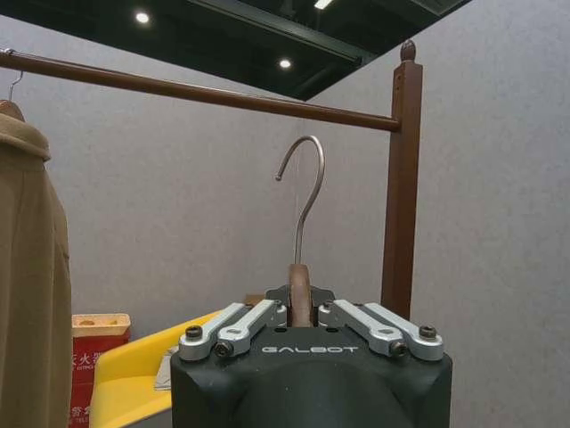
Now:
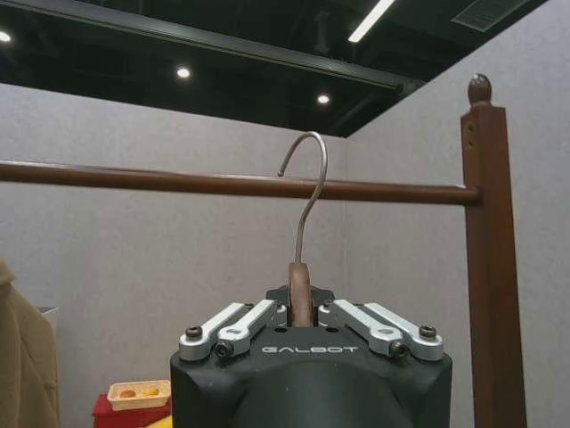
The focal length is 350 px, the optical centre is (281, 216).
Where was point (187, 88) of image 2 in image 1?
[146, 33]
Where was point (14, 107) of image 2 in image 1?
out of view
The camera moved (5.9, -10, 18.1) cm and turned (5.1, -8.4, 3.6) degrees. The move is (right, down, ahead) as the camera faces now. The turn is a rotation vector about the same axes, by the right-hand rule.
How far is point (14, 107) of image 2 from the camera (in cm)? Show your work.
Match in image 1: out of view, so can't triangulate
Estimated depth ≈ 105.3 cm
